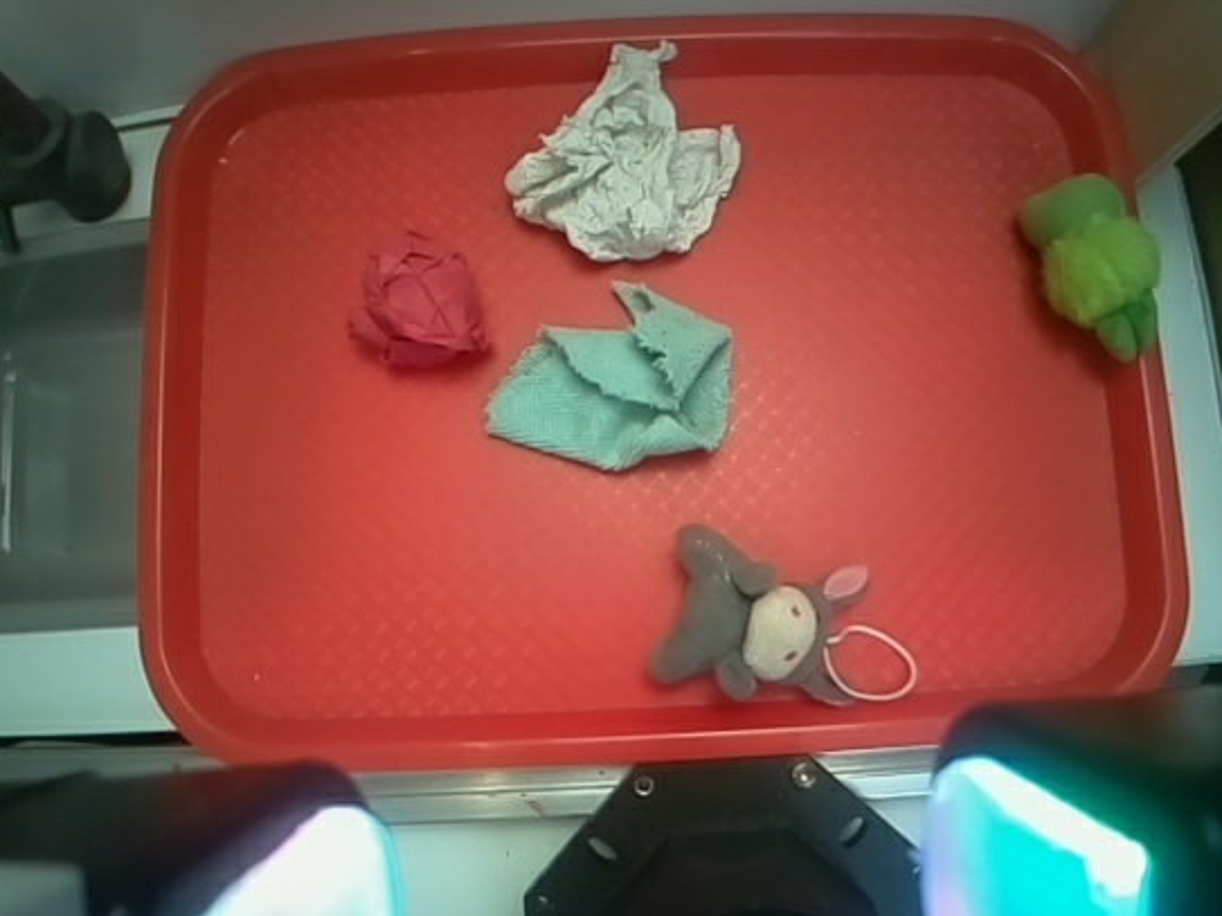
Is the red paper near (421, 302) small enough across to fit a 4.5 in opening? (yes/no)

Yes

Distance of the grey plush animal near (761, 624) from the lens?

Roughly 9.6 in

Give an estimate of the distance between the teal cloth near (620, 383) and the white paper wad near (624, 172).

Roughly 3.1 in

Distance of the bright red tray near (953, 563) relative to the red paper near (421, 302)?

Roughly 8.4 in

